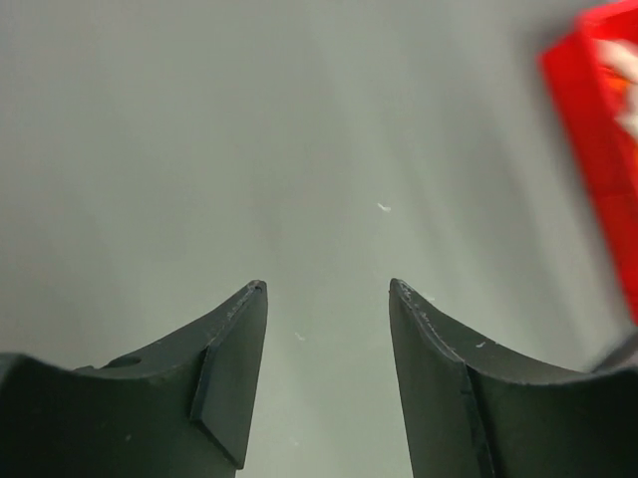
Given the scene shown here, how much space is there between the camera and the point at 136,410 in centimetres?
5.1

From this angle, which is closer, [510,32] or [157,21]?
[157,21]

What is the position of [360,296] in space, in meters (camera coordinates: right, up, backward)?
(0.036, -0.057, -0.390)

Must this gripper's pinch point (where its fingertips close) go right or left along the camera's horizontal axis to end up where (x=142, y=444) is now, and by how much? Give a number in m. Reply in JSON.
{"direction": "left", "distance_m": 0.028}

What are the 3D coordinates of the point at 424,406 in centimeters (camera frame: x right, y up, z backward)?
(2.5, -4.1, -9.5)

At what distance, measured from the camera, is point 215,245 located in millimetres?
341

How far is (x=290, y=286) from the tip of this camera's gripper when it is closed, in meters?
0.22

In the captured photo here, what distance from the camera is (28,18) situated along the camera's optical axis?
30.3cm

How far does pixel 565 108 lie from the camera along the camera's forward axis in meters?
0.51

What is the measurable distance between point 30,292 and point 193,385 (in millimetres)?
289

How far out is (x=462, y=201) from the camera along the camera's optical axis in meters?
0.45

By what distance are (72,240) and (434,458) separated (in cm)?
31.0

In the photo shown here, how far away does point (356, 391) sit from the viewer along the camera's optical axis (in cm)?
37.9

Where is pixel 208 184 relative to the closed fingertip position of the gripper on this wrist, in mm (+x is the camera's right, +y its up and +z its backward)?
(-103, 68, -194)

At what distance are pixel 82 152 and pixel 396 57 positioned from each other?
0.33 m

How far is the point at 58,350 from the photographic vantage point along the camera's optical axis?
289 millimetres

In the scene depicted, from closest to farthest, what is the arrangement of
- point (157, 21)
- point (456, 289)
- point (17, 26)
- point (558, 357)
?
point (17, 26) → point (157, 21) → point (456, 289) → point (558, 357)

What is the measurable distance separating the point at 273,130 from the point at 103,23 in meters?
0.17

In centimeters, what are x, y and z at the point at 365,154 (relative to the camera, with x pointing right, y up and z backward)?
(4.3, 8.9, -40.8)

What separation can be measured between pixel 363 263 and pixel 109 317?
0.757 feet

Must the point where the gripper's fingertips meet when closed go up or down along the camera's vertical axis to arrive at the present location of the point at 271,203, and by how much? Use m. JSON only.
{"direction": "up", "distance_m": 0.053}

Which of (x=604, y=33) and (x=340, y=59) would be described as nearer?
(x=340, y=59)

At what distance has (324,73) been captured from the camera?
0.40m

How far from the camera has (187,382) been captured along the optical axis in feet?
0.23

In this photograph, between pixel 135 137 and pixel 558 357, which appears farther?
pixel 558 357

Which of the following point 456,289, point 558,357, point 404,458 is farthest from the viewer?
point 558,357

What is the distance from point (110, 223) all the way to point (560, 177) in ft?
1.78
